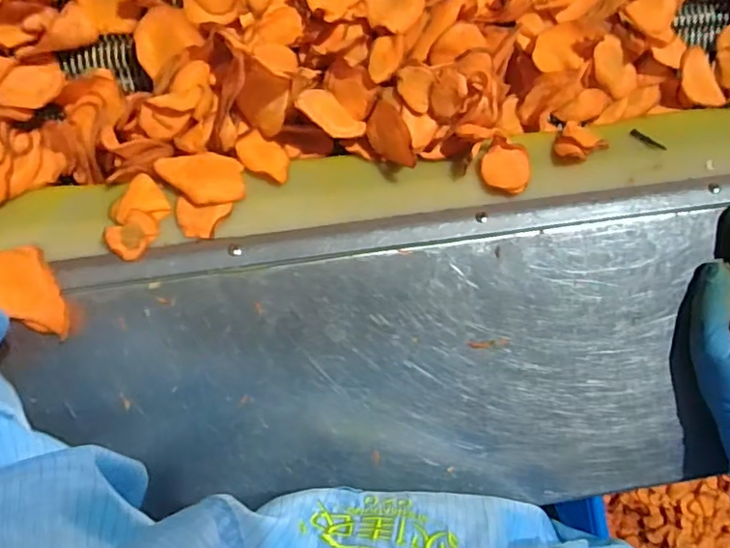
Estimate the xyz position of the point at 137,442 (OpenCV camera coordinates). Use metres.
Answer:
(-0.144, 0.106, 0.364)

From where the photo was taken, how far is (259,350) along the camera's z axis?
1.209 ft

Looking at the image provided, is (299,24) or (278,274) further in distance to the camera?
(299,24)

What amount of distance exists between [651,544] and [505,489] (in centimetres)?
116.9

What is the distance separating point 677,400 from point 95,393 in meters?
0.380

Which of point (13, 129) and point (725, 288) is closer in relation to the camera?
point (725, 288)

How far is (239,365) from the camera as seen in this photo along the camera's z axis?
36.8 centimetres

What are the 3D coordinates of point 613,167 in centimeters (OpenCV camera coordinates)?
(17.4, -7.4, 39.2)

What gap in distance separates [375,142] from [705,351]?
257 millimetres

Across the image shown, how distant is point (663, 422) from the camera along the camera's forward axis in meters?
0.376

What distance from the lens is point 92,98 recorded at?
0.396 m

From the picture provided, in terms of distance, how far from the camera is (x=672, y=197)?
37.9 cm

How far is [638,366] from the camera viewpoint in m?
0.376

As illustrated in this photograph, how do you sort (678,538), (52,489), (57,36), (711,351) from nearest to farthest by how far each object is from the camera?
(52,489)
(711,351)
(57,36)
(678,538)

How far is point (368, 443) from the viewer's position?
14.58 inches

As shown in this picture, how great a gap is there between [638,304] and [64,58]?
435 mm

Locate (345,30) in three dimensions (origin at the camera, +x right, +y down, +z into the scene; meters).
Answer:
(-0.014, -0.170, 0.400)

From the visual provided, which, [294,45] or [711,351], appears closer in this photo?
[711,351]

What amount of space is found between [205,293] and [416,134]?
0.172 meters

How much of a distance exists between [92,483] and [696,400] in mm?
354

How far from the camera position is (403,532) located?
0.883 feet

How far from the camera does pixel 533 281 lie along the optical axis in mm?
373

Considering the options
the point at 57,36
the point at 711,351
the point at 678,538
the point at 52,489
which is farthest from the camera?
the point at 678,538
